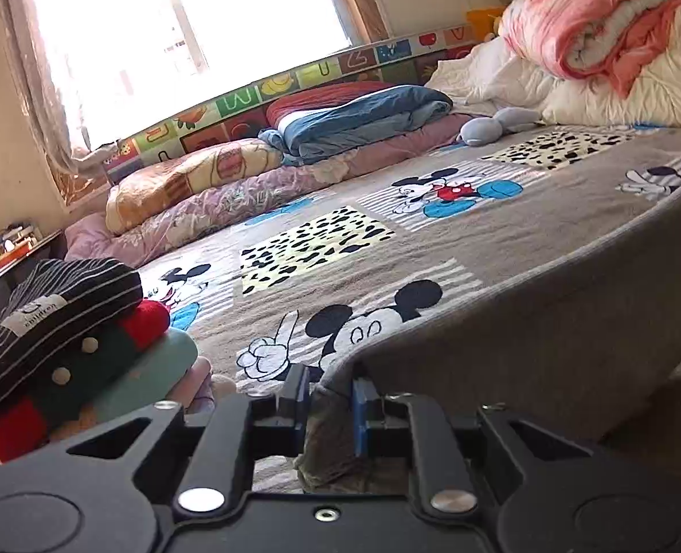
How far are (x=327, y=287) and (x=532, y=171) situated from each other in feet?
1.542

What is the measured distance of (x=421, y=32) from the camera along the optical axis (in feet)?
5.320

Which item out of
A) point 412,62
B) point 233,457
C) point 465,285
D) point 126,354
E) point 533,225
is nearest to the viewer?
point 233,457

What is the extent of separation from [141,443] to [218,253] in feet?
3.094

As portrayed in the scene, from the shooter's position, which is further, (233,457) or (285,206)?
(285,206)

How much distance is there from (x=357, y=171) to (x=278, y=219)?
1.006ft

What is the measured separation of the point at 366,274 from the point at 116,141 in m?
1.315

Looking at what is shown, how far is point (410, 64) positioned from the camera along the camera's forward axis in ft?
5.427

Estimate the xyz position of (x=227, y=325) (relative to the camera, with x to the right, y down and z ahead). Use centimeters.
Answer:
(-16.1, 7.0, 59.5)

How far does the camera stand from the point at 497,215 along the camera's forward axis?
616mm

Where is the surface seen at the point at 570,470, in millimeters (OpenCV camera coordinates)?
(41, 35, 63)

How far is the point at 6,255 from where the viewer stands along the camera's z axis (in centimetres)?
117.6

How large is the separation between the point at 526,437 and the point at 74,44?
1.978 m

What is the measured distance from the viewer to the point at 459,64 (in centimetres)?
149.8

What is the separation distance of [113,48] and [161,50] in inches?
8.46

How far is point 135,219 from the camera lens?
1235 millimetres

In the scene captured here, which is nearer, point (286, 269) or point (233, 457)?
point (233, 457)

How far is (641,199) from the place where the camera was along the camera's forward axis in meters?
0.497

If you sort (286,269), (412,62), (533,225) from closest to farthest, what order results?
(533,225), (286,269), (412,62)

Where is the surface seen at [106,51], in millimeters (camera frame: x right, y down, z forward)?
(-967, -937, 1406)

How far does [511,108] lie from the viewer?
3.584 feet

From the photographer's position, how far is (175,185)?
49.30 inches

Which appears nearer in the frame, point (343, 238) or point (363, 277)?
point (363, 277)
